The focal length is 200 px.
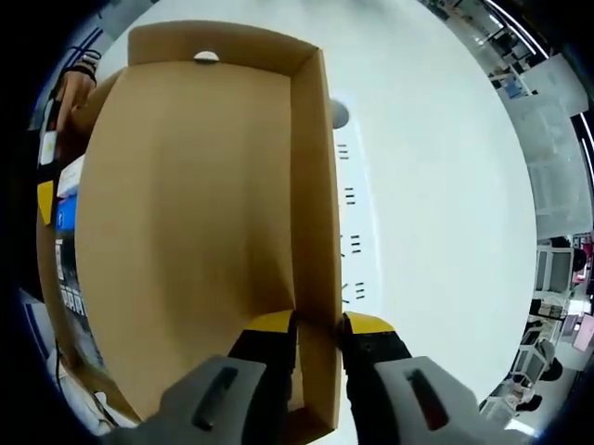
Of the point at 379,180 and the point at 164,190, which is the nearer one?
the point at 164,190

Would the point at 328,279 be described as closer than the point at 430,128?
Yes

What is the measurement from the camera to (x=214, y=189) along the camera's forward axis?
0.376 ft

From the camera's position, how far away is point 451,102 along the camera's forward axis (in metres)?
0.205

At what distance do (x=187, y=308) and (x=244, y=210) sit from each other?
77 mm

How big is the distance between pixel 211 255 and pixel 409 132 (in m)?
0.228

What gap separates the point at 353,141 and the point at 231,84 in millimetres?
122

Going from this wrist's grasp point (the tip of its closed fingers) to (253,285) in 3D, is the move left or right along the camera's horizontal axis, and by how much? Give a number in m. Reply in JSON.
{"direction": "left", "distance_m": 0.047}

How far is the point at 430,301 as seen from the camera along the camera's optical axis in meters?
0.175

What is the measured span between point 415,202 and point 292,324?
0.162 m

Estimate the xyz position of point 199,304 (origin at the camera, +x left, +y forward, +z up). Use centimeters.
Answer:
(7.2, 10.5, -5.2)

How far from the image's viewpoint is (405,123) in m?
0.183

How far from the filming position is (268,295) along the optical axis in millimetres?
121

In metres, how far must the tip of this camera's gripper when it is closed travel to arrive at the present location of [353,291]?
0.045

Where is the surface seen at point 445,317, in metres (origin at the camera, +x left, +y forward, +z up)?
(-0.168, 0.178, -0.114)

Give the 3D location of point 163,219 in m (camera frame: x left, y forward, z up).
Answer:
(0.094, 0.101, 0.004)

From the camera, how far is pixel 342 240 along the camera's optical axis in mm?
163

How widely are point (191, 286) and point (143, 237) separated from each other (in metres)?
0.047

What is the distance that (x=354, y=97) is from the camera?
17.6 centimetres

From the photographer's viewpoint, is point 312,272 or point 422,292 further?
point 422,292

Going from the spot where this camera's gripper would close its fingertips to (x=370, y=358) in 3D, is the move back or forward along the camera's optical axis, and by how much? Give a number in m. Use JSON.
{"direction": "back", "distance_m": 0.066}

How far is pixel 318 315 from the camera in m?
0.106

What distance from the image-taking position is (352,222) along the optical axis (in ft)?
0.544

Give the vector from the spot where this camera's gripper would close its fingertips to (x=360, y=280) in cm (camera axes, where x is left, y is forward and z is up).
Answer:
(-3.4, 3.7, 0.7)

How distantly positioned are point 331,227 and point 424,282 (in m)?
0.146
